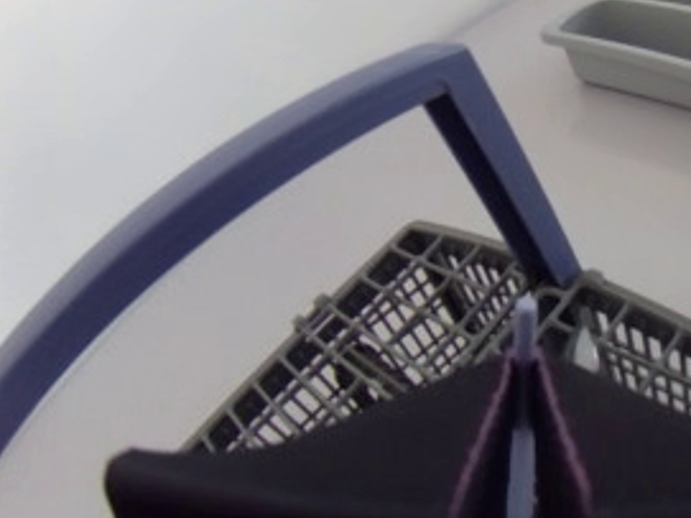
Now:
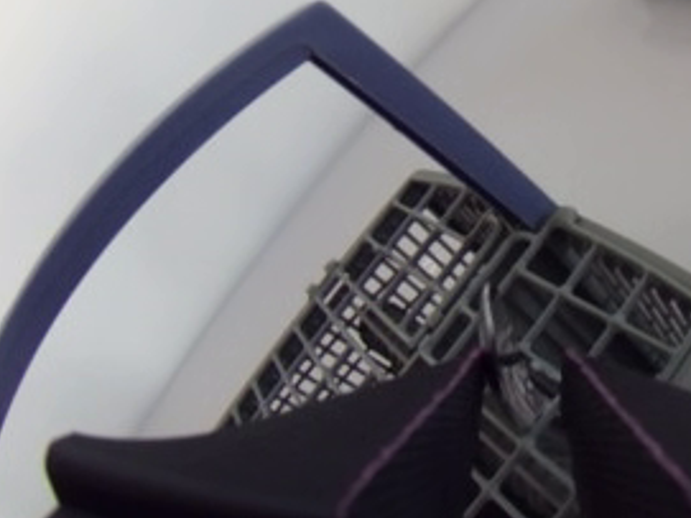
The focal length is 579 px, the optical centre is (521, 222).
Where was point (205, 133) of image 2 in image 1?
[340, 142]
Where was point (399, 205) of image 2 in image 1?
[398, 250]
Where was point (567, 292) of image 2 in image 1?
[606, 343]
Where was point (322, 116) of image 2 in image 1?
hidden
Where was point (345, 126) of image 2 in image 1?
hidden
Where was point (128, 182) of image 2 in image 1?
[256, 173]
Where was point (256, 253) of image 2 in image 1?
hidden
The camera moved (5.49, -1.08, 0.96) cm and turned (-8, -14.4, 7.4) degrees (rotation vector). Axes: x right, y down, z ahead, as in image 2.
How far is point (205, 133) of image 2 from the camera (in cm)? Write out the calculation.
Match in image 1: (340, 142)
Lens distortion: too large to triangulate
Estimated depth ≈ 10.6 cm
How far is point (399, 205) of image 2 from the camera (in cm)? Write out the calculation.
Match in image 1: (398, 250)
Lens distortion: small
Without the rotation = (398, 250) rotated by (8, 14.4, -7.4) degrees = (544, 175)
Parallax in x = 544 − 399 = 145 px
Pixels from centre = 544 − 521 = 23 px
Depth = (focal length × move right − pixels from centre × move ahead) / parallax = (579 × 5.49 − 23 × 0.96) / 145 = (3178.71 − 22.08) / 145 = 3156.63 / 145 = 21.8 cm
